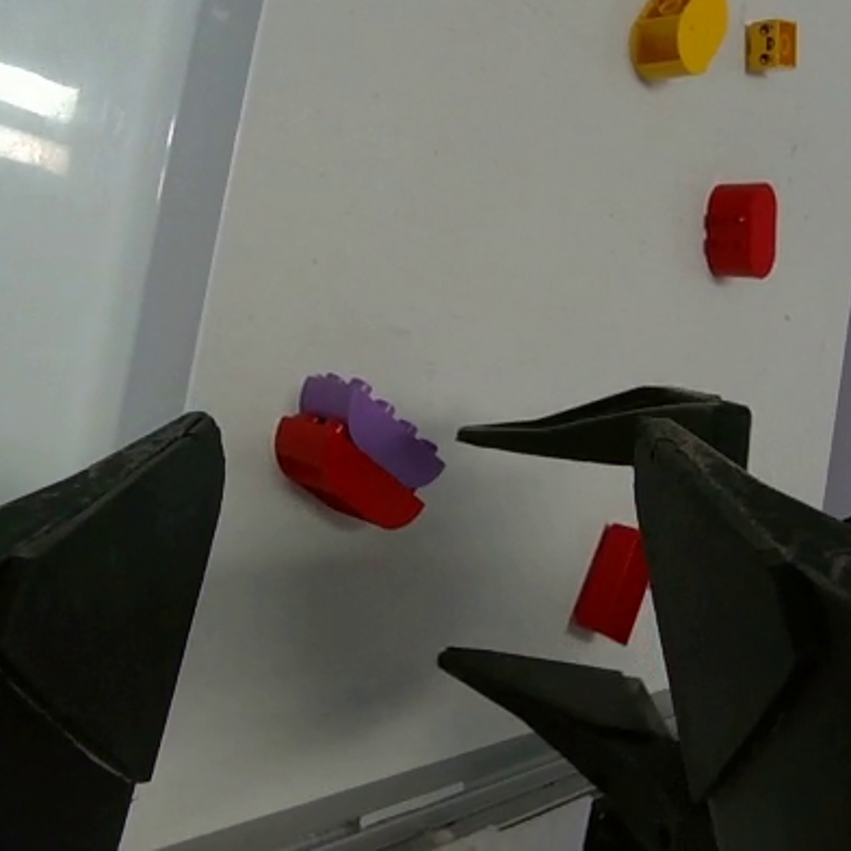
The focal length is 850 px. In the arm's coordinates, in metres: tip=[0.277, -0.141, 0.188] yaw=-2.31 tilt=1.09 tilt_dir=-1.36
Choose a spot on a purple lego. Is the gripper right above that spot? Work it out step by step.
Purple lego: at (382, 438)
Where the gripper would land: (29, 360)
Error right in the picture ~ 0.121 m
Error up in the picture ~ -0.038 m
Picture right, in the arm's axes = (cos(yaw), sin(yaw)) = (cos(-2.31), sin(-2.31)) = (-0.674, -0.739)
Picture up, in the arm's axes = (-sin(yaw), cos(yaw)) = (0.739, -0.674)
Move = error right * picture right + error up * picture up = 0.121 * (-0.674, -0.739) + (-0.038) * (0.739, -0.674) = (-0.110, -0.064) m
Target = tip + move = (0.277, -0.141) + (-0.110, -0.064) = (0.167, -0.205) m
Distance to move = sqrt((-0.110)**2 + (-0.064)**2) = 0.127 m
Lined up (within 0.02 m)? 0.127 >= 0.02, so no
